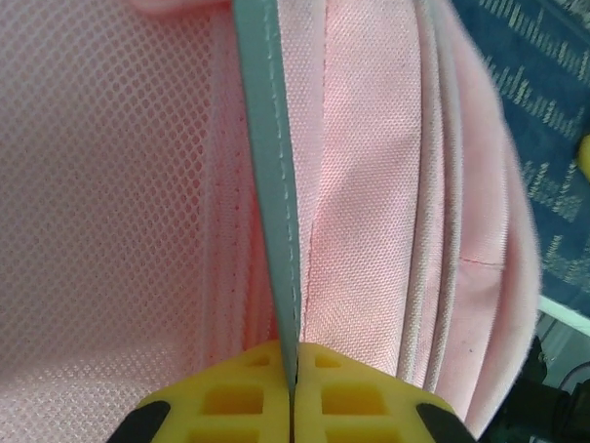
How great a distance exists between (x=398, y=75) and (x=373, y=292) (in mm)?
66

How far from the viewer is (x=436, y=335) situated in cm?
13.0

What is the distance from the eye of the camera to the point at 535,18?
16.4 centimetres

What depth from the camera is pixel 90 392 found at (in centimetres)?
9.5

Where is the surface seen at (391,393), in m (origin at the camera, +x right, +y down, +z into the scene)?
(0.017, 0.030, 0.067)

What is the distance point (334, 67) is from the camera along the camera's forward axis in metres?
0.110

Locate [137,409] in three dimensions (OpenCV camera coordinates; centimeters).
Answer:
(-2.6, 3.1, 6.2)

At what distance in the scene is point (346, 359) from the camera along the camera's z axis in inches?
3.16

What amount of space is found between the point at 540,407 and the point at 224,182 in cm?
52.0

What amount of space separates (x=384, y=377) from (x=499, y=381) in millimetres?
100

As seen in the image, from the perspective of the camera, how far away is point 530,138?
168 mm

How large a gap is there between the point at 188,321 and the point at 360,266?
5.1 cm

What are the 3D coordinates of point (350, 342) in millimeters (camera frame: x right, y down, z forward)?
(16, 36, 113)

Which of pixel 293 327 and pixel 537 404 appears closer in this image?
pixel 293 327

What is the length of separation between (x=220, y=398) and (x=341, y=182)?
0.067 metres

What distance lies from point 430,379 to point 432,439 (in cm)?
8.3

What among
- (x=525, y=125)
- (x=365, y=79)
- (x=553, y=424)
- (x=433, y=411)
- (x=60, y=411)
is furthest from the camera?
(x=553, y=424)

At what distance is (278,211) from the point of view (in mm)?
73

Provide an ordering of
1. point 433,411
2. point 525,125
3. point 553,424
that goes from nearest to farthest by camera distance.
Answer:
point 433,411
point 525,125
point 553,424

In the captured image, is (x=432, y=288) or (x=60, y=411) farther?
(x=432, y=288)

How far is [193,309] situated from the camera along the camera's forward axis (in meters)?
0.102

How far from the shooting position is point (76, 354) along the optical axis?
3.68 inches

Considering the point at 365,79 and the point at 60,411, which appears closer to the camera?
the point at 60,411
